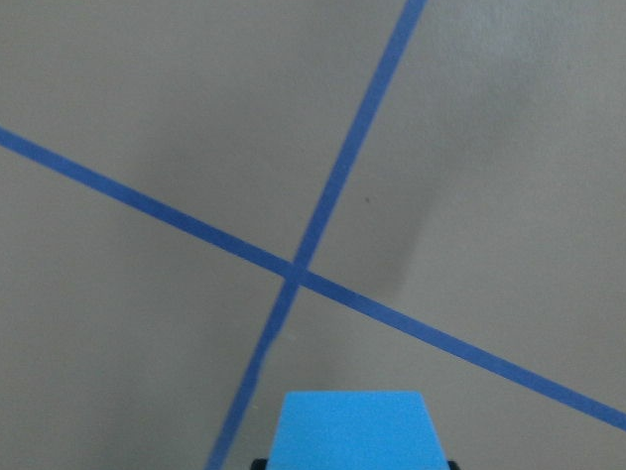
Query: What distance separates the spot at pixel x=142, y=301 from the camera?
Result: 28.0 cm
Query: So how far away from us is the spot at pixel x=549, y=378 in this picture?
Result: 27.1 cm
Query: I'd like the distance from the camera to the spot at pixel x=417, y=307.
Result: 27.0 cm
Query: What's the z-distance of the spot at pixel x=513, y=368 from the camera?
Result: 27.1 cm
